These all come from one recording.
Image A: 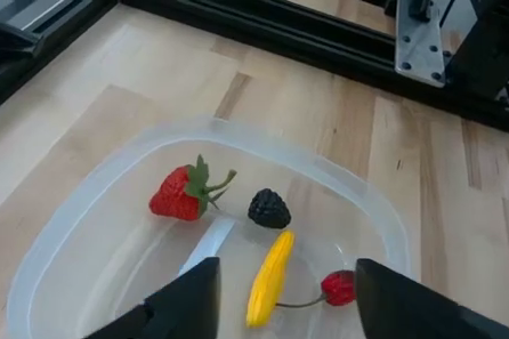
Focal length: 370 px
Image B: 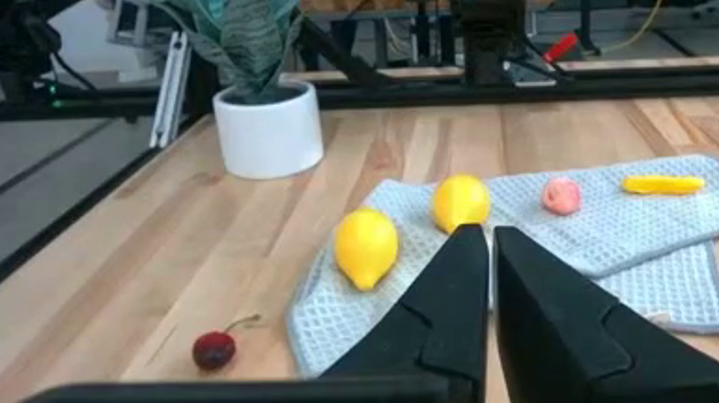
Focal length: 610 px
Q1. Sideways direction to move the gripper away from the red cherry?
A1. Right.

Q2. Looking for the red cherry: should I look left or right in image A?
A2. Right.

